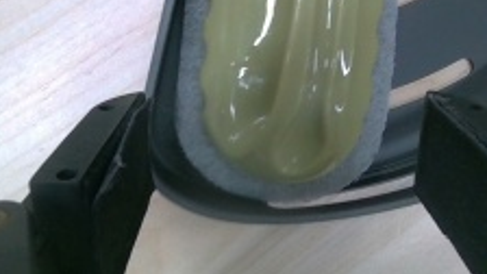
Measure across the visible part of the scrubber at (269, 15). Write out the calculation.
Real size ≈ 7.8 cm
Edge pixels: (186, 8), (394, 26)
Size in the image = √((394 − 186)² + (26 − 8)²) = 209 px
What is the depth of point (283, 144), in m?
0.155
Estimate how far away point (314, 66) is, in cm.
14.9
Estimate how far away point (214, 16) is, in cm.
16.2
